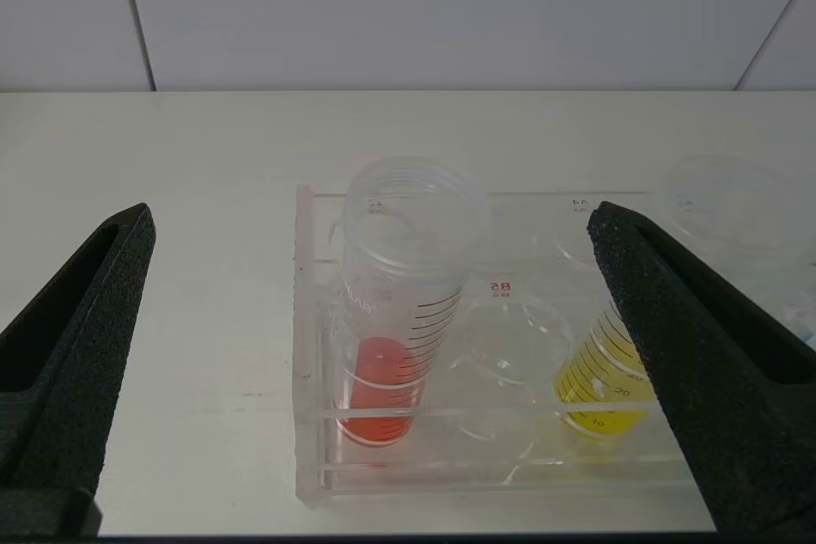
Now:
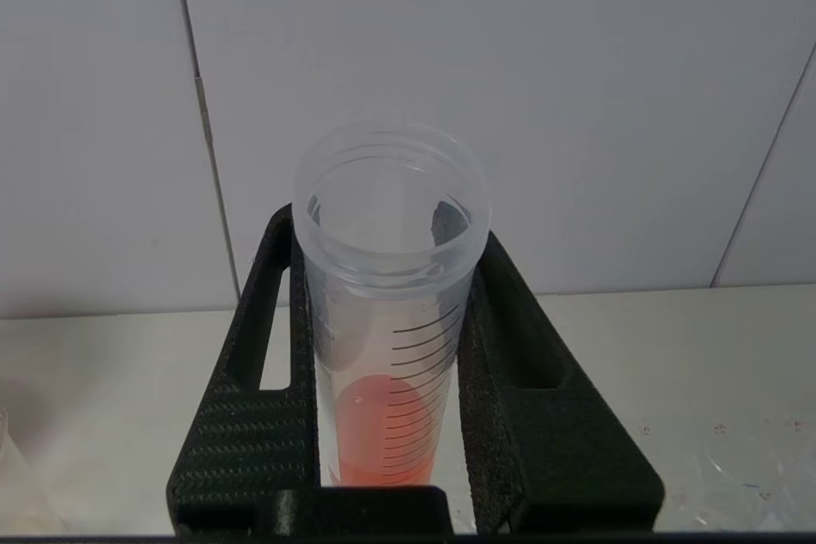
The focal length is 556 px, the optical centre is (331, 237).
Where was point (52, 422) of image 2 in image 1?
out of view
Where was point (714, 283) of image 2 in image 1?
[739, 86]
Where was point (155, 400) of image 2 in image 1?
[26, 187]
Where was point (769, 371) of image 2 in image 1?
[799, 180]
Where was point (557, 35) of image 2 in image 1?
out of view
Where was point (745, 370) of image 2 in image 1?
[772, 178]
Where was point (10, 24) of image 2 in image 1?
out of view
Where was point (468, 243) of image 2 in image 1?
moved
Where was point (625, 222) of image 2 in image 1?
out of view
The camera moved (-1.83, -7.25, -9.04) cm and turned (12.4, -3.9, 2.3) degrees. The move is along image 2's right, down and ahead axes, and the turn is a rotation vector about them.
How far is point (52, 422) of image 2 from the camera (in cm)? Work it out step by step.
Match in image 1: out of view, so can't triangulate
Estimated depth ≈ 38.9 cm
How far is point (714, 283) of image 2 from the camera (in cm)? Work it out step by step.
Match in image 1: (739, 86)
Lens distortion: small
Without the rotation = (739, 86) rotated by (-12.4, 3.9, -2.3) degrees = (779, 188)
Shift in y = 188 - 283 = -95 px
Pixels from centre = 188 - 237 = -49 px
Depth = (focal length × move down - pixels from centre × move ahead) / shift = (556 × (-7.25) - (-49) × (-9.04)) / (-95) = (-4031 - 442.96) / (-95) = -4473.96 / (-95) = 47.1 cm
